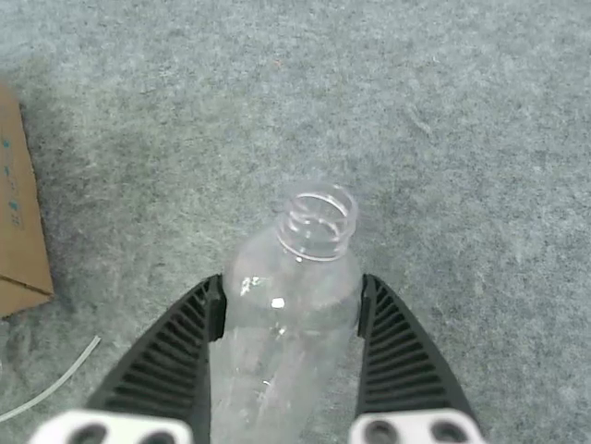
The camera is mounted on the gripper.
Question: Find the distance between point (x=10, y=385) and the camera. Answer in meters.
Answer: about 0.229 m

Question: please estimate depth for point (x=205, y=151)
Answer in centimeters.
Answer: about 28.1 cm

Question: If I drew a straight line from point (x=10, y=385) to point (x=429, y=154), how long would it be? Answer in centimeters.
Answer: about 28.5 cm

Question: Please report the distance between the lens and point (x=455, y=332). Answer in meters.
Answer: about 0.233 m

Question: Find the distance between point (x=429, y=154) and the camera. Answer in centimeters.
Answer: about 27.7 cm

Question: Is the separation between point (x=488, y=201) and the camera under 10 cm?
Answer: no

